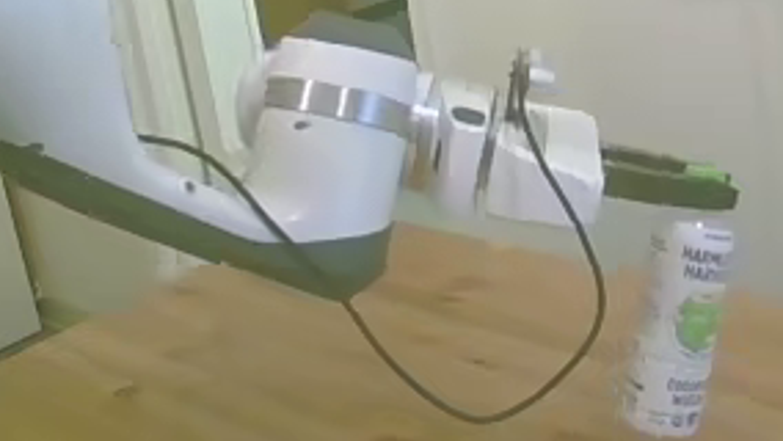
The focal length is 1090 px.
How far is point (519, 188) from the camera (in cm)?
69.3
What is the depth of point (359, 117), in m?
0.660
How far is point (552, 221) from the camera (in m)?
0.692
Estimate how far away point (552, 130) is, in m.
0.789
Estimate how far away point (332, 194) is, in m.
0.651
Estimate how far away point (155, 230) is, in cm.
58.9
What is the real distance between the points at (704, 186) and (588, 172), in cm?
11.1
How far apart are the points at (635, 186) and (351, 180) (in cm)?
21.0
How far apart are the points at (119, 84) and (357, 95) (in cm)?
15.0
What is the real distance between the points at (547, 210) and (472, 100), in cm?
10.3
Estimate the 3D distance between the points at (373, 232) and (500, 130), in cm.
11.3
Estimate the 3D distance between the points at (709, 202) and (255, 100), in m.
0.323
